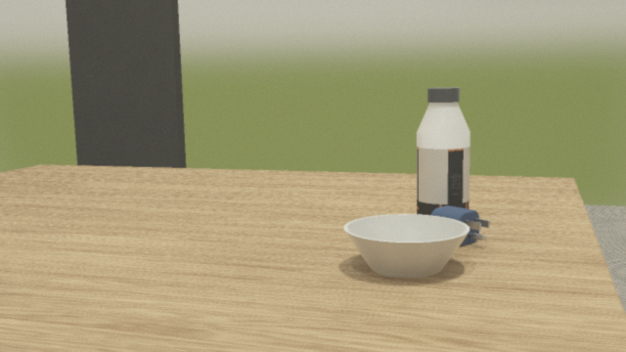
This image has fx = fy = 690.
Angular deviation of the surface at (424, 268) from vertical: 35°
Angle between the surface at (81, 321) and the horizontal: 0°
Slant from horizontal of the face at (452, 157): 90°
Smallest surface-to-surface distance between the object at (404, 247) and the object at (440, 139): 7cm
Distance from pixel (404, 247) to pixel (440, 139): 17cm
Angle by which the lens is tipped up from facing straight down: 81°
